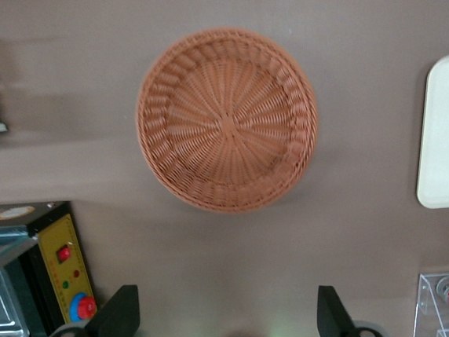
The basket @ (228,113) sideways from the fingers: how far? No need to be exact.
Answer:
0.03 metres to the left.
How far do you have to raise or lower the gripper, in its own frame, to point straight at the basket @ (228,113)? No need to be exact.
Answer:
0.13 metres up.
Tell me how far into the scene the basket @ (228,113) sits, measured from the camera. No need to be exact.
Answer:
About 0.53 metres.
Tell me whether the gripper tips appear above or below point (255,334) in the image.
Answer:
Above.
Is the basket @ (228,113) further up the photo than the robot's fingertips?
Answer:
Yes.
